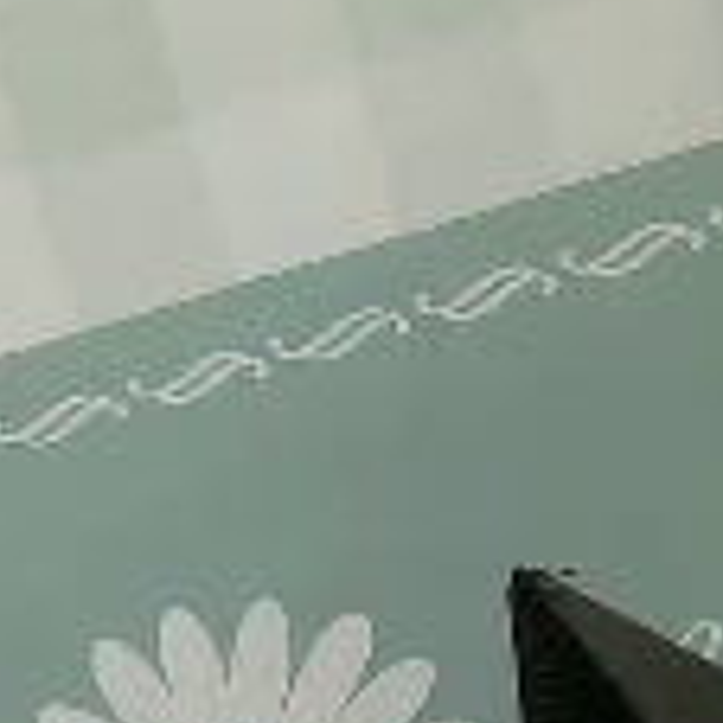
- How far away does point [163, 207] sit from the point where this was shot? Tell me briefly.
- Around 34.0 cm.
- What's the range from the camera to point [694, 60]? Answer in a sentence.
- It's about 34.1 cm away.
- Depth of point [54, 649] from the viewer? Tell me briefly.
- 35.7 cm from the camera.
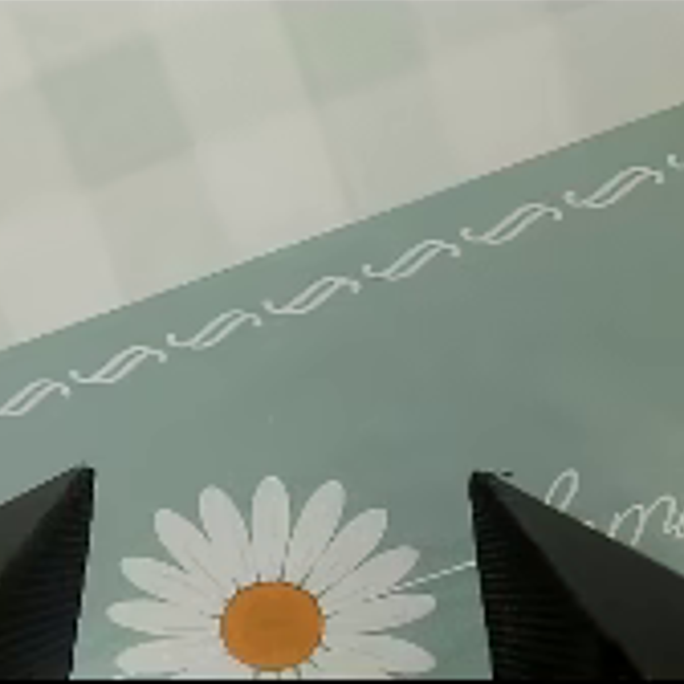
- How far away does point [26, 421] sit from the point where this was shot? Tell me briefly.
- Around 31.9 cm.
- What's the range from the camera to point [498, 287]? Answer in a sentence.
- It's about 32.0 cm away.
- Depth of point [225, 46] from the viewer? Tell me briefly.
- 29.1 cm from the camera.
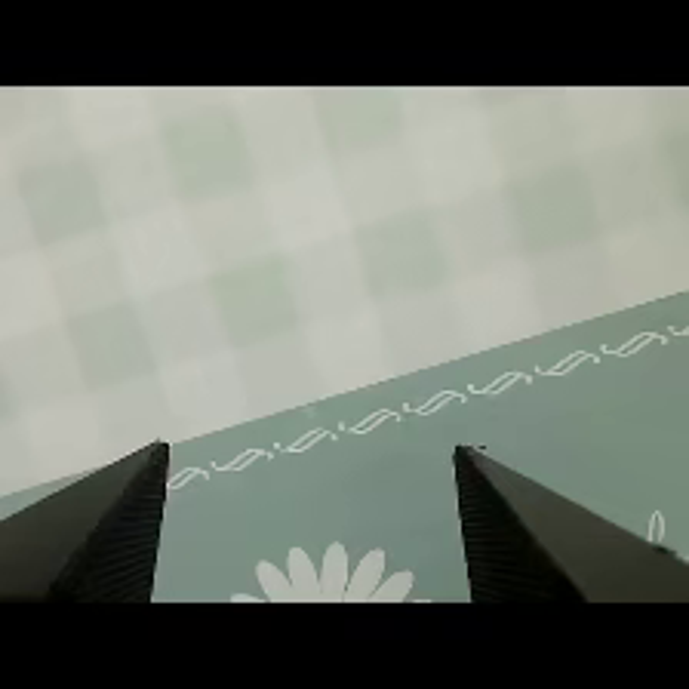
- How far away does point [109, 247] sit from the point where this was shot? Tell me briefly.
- Around 36.1 cm.
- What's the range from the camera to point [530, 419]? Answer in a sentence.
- It's about 37.0 cm away.
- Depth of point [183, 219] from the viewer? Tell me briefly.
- 35.9 cm from the camera.
